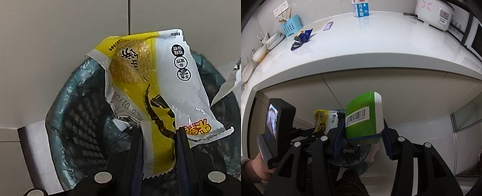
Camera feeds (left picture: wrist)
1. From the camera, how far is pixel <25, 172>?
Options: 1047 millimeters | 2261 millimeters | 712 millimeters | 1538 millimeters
712 millimeters
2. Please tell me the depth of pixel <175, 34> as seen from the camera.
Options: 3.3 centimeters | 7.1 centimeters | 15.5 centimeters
15.5 centimeters
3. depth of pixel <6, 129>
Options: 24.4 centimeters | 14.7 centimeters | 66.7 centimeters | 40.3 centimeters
66.7 centimeters
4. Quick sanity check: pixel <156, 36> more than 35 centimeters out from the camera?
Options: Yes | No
No
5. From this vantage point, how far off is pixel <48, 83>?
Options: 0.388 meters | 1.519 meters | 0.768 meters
0.388 meters
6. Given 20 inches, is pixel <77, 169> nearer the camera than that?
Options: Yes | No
Yes
